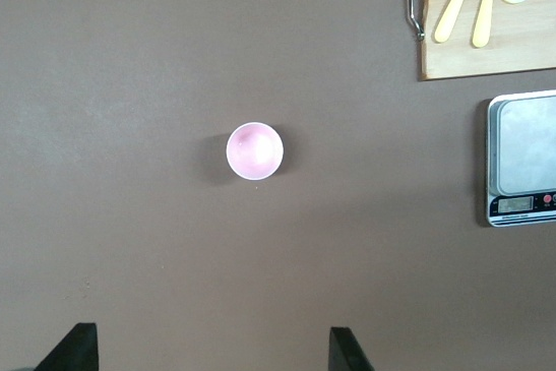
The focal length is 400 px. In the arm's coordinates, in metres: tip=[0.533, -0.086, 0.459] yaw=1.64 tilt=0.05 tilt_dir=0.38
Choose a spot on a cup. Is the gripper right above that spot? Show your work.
Cup: at (254, 150)
Where the gripper would land: (228, 199)
Error right in the picture ≈ 0.040 m
Error up in the picture ≈ 0.076 m
Picture right, in the arm's axes = (cos(yaw), sin(yaw)) = (cos(1.64), sin(1.64)) = (-0.069, 0.998)
Picture up, in the arm's axes = (-sin(yaw), cos(yaw)) = (-0.998, -0.069)
Move = error right × picture right + error up × picture up = 0.040 × (-0.069, 0.998) + 0.076 × (-0.998, -0.069) = (-0.079, 0.035) m
Target = tip + move = (0.533, -0.086) + (-0.079, 0.035) = (0.454, -0.051) m
Distance to move = √((-0.079)² + 0.035²) = 0.086 m
Lined up (within 0.02 m)? 0.086 ≥ 0.02, so no
